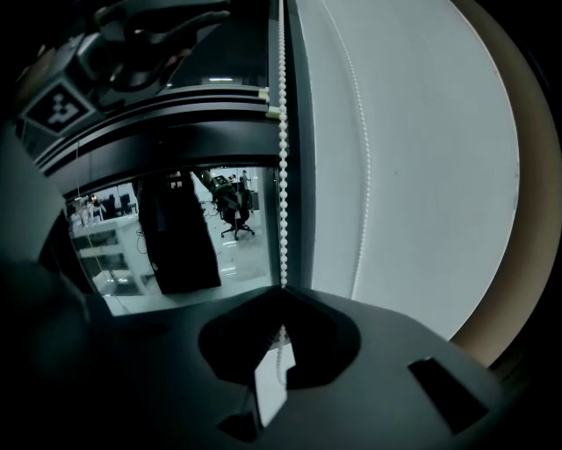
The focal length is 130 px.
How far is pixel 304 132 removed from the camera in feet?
0.608

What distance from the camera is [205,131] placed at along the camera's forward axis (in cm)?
16.2

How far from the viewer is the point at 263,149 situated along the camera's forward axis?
0.663ft

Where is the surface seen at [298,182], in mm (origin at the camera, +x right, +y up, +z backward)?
(27, 65, -208)

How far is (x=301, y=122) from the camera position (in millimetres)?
180

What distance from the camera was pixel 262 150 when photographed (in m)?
0.202

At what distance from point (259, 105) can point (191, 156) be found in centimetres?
13.5

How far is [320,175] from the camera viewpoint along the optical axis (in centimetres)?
20.4

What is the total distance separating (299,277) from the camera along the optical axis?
9.98 inches

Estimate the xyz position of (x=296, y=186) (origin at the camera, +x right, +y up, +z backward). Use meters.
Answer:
(0.024, 0.059, -0.213)

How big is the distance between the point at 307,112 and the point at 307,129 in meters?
0.031

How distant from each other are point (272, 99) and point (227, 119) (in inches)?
3.27

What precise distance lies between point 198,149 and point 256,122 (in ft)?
0.338

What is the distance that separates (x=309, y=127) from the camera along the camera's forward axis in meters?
0.184
